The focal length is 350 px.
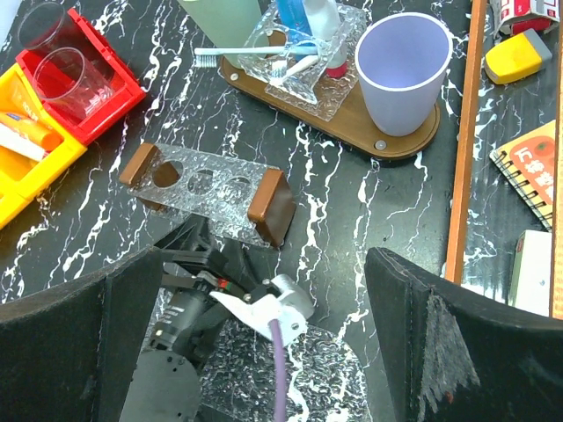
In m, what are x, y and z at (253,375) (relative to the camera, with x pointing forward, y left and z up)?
(0.380, 0.031, -0.178)

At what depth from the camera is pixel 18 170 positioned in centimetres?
52.7

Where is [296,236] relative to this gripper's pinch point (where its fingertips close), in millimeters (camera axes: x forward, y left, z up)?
(259, -25, -10)

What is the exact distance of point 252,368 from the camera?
38.2 centimetres

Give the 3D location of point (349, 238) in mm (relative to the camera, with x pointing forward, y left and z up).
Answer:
(391, -76, -27)

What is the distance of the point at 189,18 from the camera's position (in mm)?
561

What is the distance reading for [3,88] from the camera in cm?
53.7

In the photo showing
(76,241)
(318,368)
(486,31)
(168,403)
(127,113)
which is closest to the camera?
(168,403)

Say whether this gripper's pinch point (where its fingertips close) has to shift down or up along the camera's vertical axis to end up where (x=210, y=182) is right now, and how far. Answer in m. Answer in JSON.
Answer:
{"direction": "up", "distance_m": 0.052}

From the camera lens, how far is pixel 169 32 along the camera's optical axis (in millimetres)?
565

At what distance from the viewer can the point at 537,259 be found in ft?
0.968

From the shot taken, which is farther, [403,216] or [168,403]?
[403,216]

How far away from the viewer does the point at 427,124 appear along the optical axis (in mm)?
369

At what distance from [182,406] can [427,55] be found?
13.86 inches

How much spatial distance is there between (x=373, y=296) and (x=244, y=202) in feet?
0.807

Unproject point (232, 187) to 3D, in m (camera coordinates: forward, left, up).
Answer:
(0.377, 0.054, 0.029)

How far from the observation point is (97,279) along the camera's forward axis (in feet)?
0.322

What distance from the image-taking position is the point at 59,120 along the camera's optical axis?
48.4 cm

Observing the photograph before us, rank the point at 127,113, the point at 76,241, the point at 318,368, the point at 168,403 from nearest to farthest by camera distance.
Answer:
the point at 168,403 → the point at 318,368 → the point at 76,241 → the point at 127,113

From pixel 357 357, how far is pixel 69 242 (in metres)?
0.434

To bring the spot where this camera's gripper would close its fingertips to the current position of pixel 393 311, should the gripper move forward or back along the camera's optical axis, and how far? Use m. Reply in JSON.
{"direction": "back", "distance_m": 0.034}

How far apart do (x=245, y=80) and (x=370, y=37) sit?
20.0cm

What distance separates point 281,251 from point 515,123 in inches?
11.54

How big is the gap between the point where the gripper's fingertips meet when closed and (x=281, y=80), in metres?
0.184

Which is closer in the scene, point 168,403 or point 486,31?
point 168,403

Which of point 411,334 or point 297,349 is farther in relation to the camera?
point 297,349

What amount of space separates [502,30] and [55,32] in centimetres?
61.0
